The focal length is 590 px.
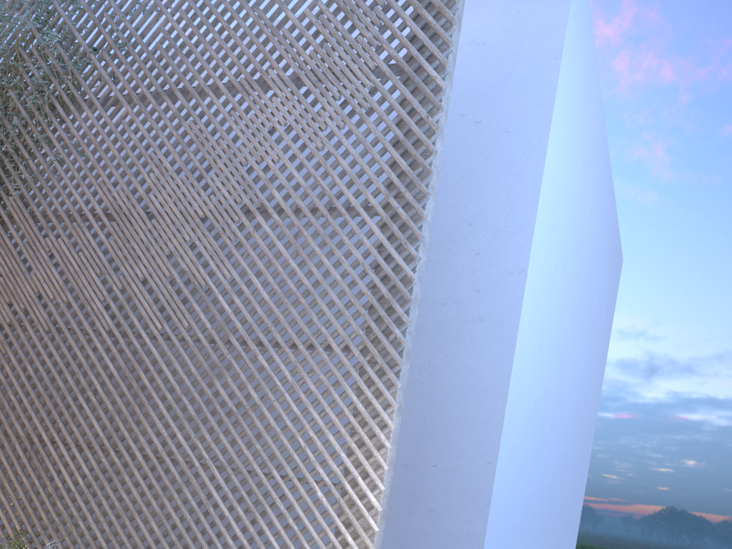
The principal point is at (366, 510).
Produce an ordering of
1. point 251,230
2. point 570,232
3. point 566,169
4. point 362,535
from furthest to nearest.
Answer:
point 570,232 → point 566,169 → point 251,230 → point 362,535

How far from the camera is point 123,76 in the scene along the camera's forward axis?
3.84m

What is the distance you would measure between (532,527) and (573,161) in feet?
9.70

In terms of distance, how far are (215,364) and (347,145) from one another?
144 cm

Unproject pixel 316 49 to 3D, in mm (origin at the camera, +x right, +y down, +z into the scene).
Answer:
(-282, -2617, 3337)

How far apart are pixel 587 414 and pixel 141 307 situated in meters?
5.61

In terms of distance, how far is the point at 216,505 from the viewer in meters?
3.58

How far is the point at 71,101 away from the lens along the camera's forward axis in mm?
4041

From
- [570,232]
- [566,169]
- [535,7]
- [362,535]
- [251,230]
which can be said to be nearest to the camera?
[362,535]

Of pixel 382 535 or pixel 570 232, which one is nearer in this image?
pixel 382 535

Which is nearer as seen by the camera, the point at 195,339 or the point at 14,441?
the point at 195,339

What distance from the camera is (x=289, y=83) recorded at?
339cm

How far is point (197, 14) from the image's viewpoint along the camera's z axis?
143 inches

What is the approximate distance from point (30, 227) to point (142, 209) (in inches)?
36.3

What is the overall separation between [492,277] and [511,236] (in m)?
0.28

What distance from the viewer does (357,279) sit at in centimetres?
322

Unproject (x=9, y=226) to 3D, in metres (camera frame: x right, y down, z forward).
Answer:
(-2.51, -2.00, 4.14)

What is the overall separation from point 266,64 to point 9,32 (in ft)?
6.14

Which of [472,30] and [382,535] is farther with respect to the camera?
[472,30]

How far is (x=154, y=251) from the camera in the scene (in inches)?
146

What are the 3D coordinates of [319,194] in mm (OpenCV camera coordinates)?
(-264, -1817, 3372)

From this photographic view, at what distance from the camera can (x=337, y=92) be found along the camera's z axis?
3.29 m

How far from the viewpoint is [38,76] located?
407 centimetres
